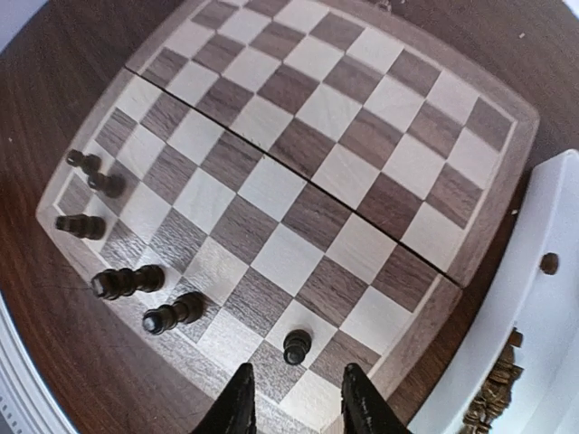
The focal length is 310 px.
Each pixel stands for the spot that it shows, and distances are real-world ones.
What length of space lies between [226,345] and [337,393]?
0.233 ft

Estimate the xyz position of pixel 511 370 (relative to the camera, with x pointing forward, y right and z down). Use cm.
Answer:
(15.6, 15.0, 10.8)

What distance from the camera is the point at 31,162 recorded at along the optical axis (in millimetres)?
228

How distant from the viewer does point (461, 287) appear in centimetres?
16.0

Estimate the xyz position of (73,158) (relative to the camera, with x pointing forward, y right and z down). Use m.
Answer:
(0.165, -0.146, -0.037)

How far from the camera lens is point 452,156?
0.169 m

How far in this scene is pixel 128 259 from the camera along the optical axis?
17.8cm

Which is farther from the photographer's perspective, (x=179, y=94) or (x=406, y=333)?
(x=179, y=94)

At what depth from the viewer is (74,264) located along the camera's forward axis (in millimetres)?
182

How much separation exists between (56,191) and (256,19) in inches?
7.99

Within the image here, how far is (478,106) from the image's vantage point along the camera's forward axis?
0.565ft

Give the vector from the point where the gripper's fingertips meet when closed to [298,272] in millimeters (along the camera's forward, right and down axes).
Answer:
(76, 1, -22)

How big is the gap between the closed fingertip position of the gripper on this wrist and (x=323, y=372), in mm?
77

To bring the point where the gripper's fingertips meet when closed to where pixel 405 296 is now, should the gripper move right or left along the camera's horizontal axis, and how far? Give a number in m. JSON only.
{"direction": "right", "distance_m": 0.061}

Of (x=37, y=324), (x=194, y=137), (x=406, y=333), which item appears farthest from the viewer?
(x=37, y=324)

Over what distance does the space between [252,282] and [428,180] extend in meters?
0.118

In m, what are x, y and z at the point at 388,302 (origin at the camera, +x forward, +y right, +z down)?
(0.161, 0.053, 0.049)

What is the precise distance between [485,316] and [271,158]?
168mm

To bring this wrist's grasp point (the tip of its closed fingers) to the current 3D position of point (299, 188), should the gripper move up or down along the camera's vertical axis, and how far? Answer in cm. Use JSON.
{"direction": "up", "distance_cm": 6.9}

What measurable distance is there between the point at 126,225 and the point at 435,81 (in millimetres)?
226

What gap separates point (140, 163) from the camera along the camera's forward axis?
0.186 m

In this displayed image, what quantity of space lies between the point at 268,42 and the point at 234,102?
52mm

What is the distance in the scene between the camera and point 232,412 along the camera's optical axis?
63 millimetres

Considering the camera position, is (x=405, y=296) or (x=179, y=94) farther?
(x=179, y=94)

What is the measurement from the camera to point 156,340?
0.170m

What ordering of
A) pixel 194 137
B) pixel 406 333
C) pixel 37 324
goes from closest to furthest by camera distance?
pixel 406 333, pixel 194 137, pixel 37 324

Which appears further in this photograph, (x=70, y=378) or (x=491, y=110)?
(x=70, y=378)
